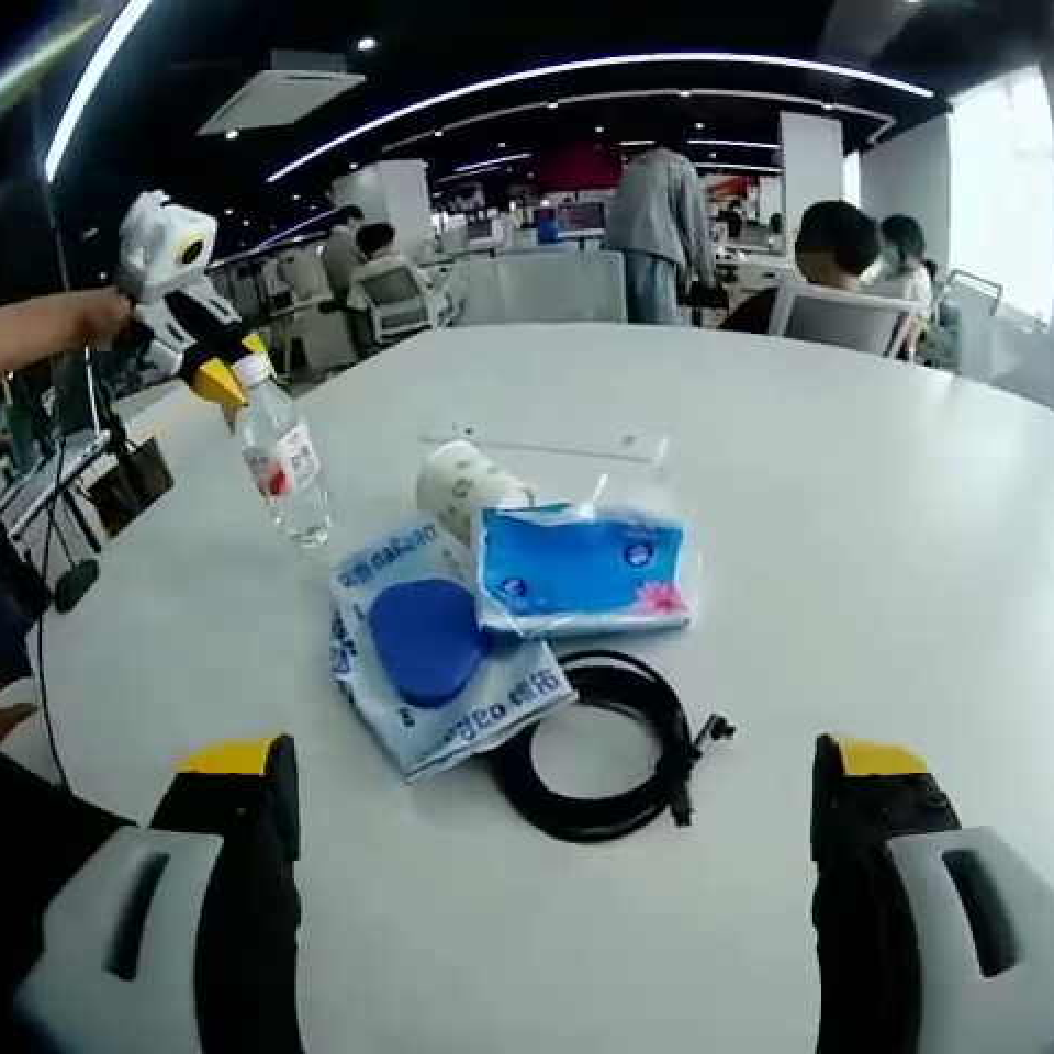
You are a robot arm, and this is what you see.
If you nudge a selection box from the blue tissue pack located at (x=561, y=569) to the bottle located at (x=277, y=451) on this image using arrow keys, do you press left or right?
=> Left
For someone standing across from the camera and looking straight back at it, is the bottle located at (x=277, y=451) to the right or left of the blue-and-white packet located at (x=517, y=686)?
=> Right
